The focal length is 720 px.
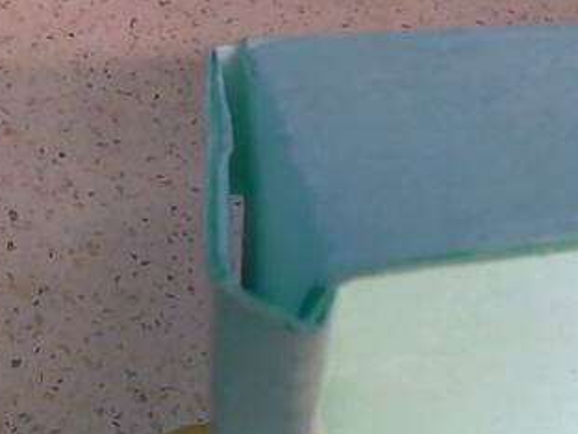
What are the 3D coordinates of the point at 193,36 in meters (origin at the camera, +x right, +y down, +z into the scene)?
(-0.040, -0.076, 0.301)

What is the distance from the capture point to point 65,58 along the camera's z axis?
10.99 inches

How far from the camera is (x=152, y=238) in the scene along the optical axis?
24.7cm

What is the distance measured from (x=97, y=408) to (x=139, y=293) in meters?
0.04

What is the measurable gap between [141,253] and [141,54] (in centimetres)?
9.1

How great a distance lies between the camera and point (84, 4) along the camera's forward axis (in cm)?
29.6

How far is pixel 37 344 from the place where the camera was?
0.719 ft

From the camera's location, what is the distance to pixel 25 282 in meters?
0.23

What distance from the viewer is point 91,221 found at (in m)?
0.24

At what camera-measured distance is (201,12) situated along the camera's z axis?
1.015 feet

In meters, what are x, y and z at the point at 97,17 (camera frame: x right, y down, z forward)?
(-0.080, -0.083, 0.294)

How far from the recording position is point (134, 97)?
0.28 metres

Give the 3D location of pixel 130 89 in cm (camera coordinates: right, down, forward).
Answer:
(-6.2, -5.0, 27.8)

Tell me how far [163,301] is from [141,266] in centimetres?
1.5

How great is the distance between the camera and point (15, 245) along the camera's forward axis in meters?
0.23

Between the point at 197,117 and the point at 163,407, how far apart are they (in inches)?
4.47
